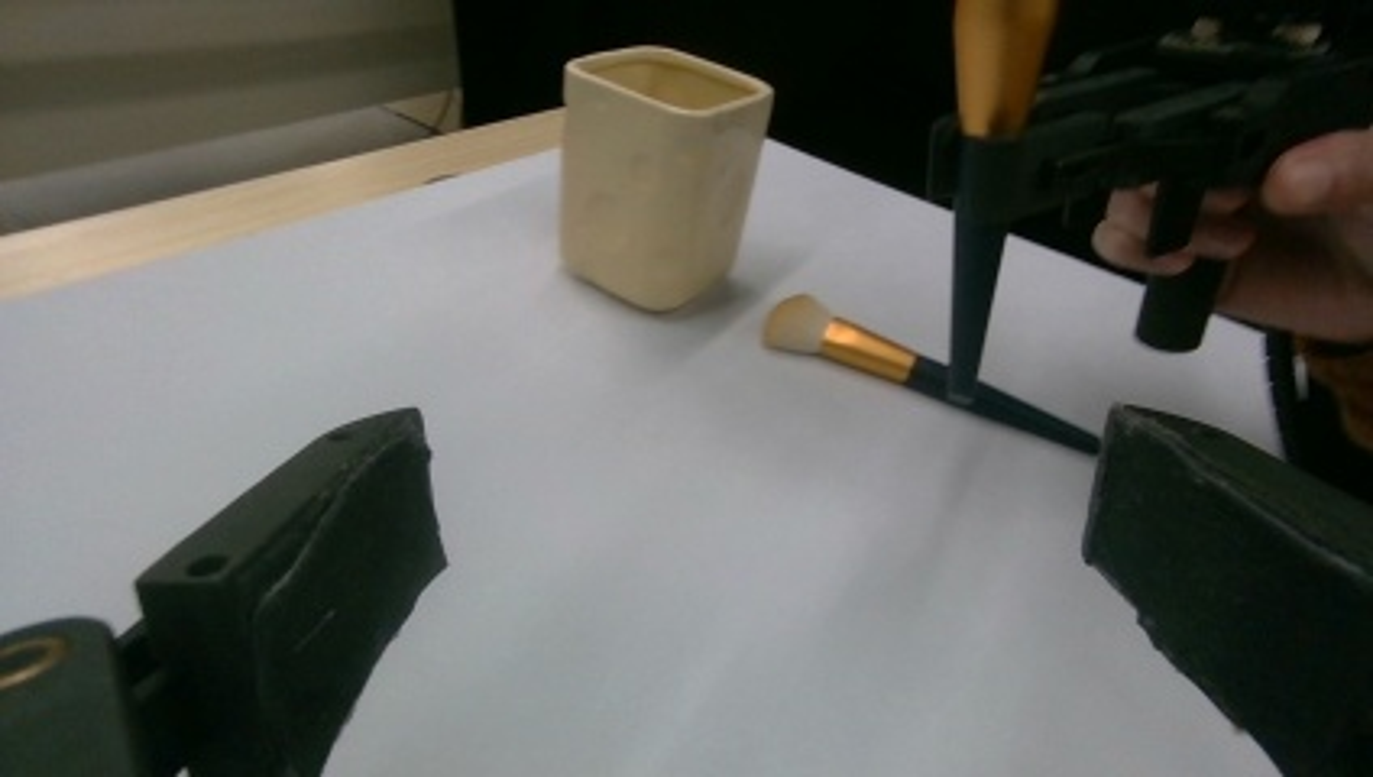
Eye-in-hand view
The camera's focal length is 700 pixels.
Prompt: Depth to the cup, please. Use centimeters. Just the number.
Response: 31.2

Prompt: Is the cup's width under 5cm?
Response: no

